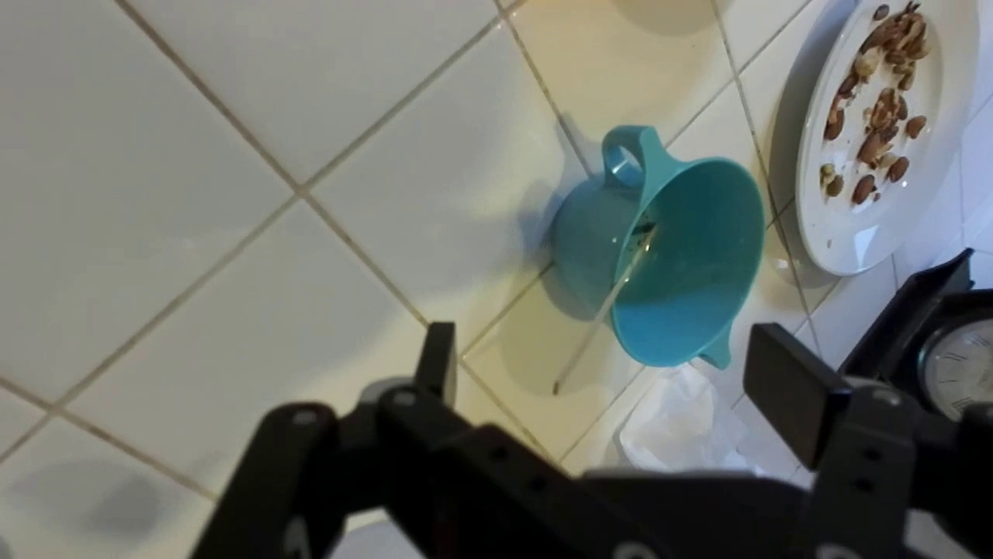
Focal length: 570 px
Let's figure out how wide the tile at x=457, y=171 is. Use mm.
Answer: 105mm.
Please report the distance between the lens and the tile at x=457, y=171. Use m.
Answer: 0.246m.
